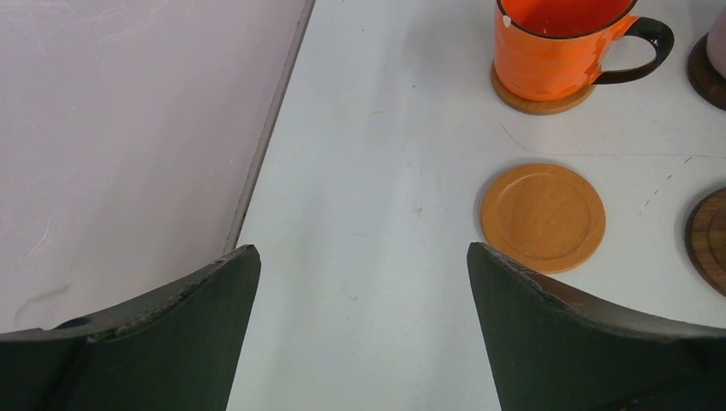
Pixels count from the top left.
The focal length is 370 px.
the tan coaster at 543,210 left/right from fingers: right by 141 mm
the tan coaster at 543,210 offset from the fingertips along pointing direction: 101 mm
